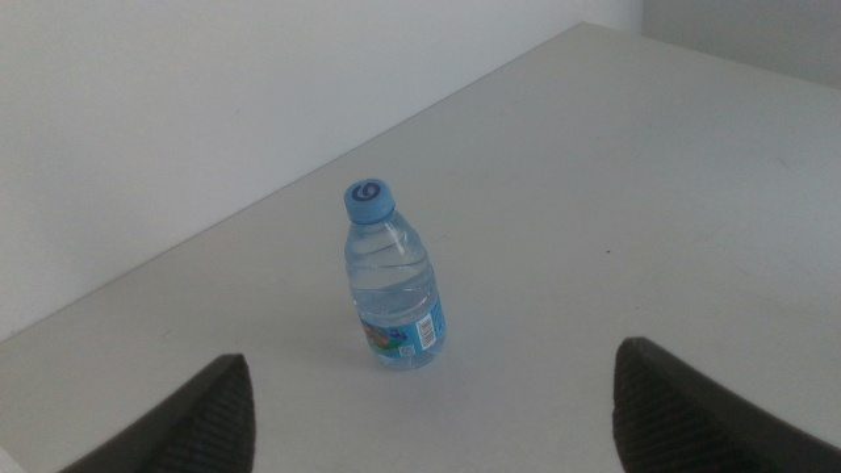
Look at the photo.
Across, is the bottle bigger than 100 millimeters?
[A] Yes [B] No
[B]

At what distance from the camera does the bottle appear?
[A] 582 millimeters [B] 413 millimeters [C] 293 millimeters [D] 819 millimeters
[B]

